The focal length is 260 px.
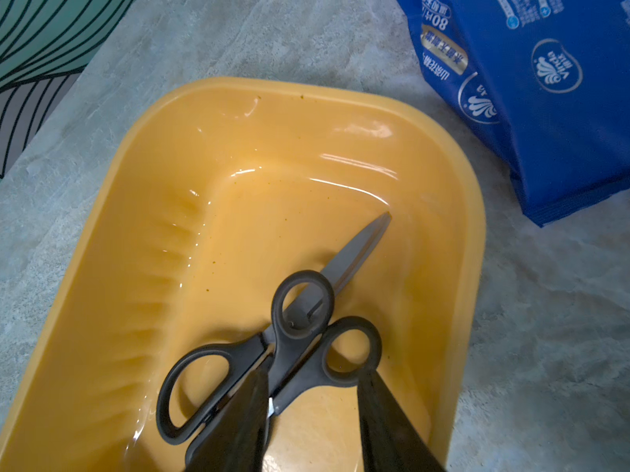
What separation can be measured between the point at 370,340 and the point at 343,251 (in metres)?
0.046

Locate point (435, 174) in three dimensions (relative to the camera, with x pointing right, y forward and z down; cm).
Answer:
(5.2, 11.7, -2.5)

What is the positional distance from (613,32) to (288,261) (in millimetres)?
190

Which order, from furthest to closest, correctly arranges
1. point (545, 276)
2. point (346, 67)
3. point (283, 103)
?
point (346, 67) > point (545, 276) > point (283, 103)

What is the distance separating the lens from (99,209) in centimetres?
12.4

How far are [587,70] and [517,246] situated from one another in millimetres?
84

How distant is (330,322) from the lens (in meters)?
0.148

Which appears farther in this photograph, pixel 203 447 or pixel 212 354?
pixel 212 354

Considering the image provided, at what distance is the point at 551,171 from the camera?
13.8cm

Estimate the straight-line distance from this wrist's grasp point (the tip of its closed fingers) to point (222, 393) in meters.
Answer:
0.071

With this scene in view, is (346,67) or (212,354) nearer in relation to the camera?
(212,354)

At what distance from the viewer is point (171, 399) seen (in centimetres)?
15.6

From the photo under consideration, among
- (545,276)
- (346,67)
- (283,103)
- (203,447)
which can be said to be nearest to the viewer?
(203,447)

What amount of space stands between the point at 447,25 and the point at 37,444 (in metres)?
0.269

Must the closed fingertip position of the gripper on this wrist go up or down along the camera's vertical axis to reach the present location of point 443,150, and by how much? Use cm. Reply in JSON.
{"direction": "up", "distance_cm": 8.0}

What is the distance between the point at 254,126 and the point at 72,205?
0.564 feet

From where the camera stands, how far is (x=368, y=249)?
0.151 meters

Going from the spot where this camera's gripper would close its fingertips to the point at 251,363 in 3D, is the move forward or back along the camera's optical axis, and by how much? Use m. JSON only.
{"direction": "forward", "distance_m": 0.046}

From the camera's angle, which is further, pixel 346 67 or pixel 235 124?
pixel 346 67

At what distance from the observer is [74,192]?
0.667 ft

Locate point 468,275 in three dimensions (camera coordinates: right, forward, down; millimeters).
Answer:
(54, 96, 13)

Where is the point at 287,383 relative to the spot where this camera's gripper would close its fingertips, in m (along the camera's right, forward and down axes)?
(-0.011, 0.034, 0.017)

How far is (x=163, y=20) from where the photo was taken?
21.8cm

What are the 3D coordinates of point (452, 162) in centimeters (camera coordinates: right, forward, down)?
(5.2, 10.3, -2.6)

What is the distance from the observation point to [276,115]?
0.128 m

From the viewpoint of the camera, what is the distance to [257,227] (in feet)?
0.542
